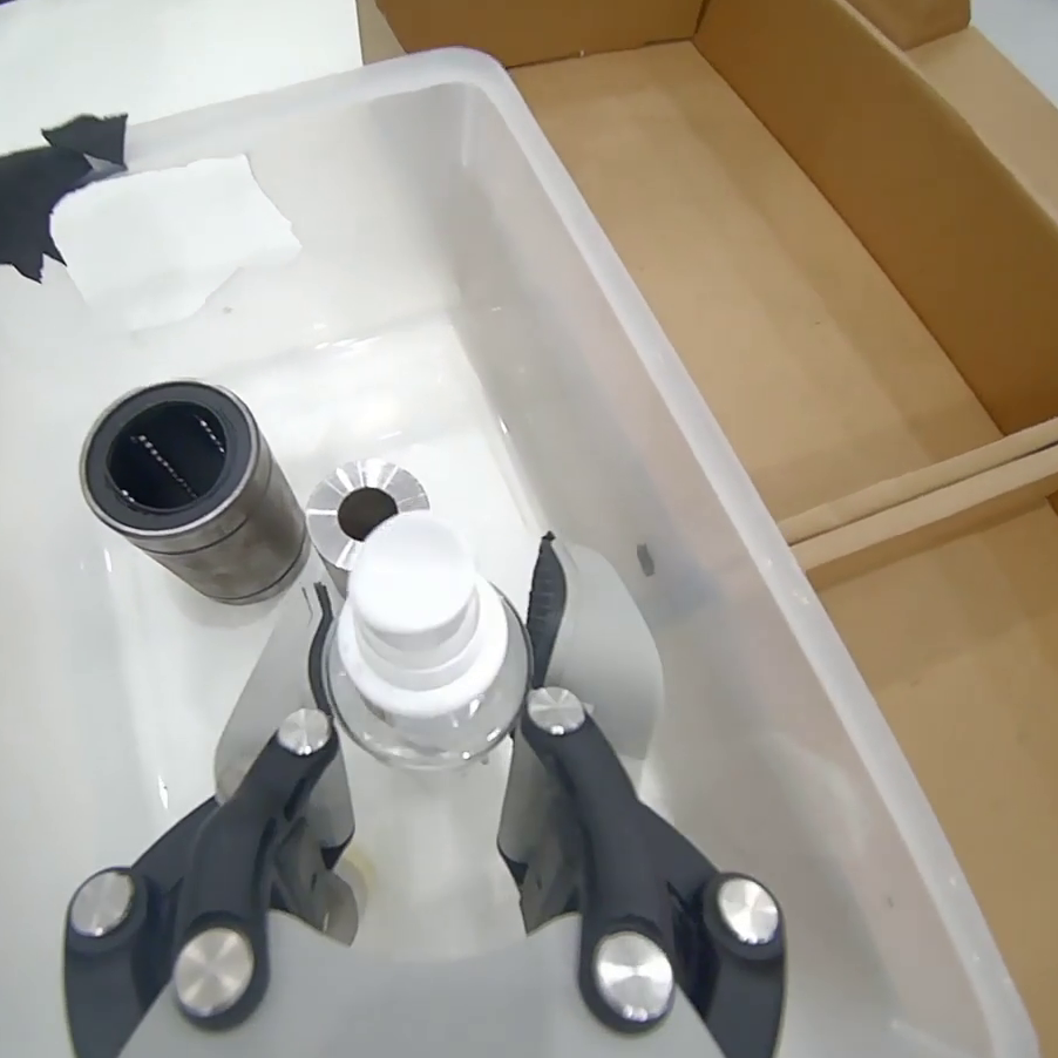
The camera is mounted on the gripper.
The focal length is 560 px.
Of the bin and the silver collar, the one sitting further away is the silver collar.
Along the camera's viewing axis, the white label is one hundred eighty-three millimetres out.
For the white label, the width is forty-five millimetres.
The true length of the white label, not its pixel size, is seventy millimetres.
